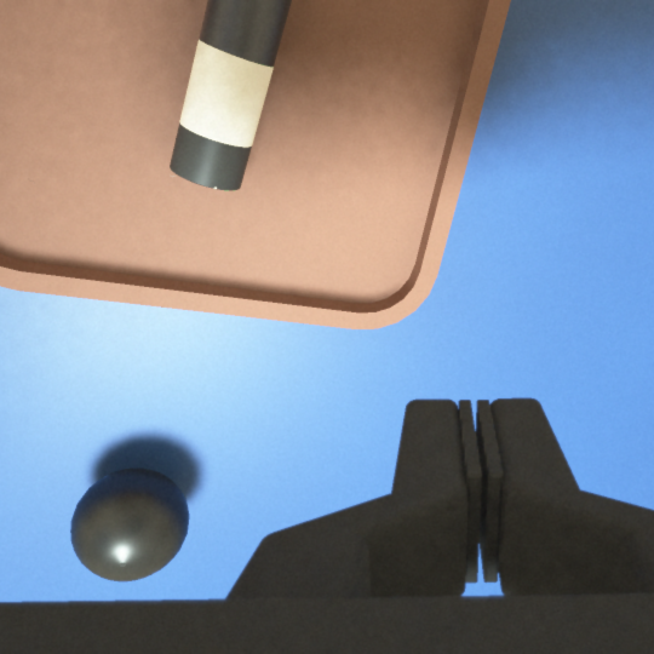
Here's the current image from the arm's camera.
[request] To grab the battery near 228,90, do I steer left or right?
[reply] left
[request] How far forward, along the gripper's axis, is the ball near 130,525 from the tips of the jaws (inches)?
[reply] 2.9
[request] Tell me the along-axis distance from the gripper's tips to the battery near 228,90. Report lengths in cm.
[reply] 8.7
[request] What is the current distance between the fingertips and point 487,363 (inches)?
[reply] 5.8
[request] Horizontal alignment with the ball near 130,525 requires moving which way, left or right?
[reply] left
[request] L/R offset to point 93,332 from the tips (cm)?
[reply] left by 12.2
